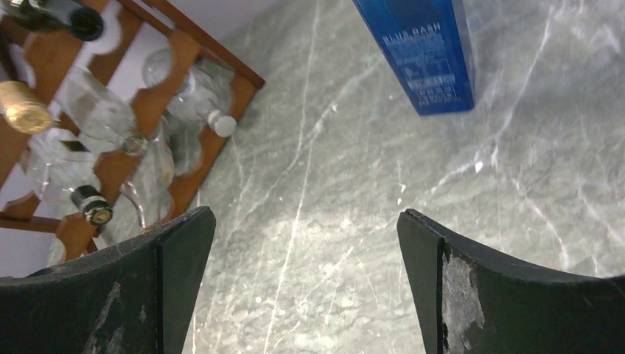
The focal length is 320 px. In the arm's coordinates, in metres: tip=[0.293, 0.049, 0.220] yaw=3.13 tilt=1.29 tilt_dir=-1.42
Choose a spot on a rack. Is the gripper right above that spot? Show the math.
Rack: at (155, 110)
Where the gripper would land: (418, 261)
Error right in the picture ≈ -0.284 m
Error up in the picture ≈ 0.194 m
Picture right, in the arm's axes = (cos(yaw), sin(yaw)) = (cos(3.13), sin(3.13)) = (-1.000, 0.012)
Picture up, in the arm's axes = (-sin(yaw), cos(yaw)) = (-0.012, -1.000)
Move = error right · picture right + error up · picture up = -0.284 · (-1.000, 0.012) + 0.194 · (-0.012, -1.000) = (0.282, -0.197) m
Goal = tip + move = (0.293, 0.049) + (0.282, -0.197) = (0.575, -0.148) m
Length of the move = √(0.282² + (-0.197)²) = 0.344 m
Lined up (within 0.02 m)? 0.344 ≥ 0.02, so no
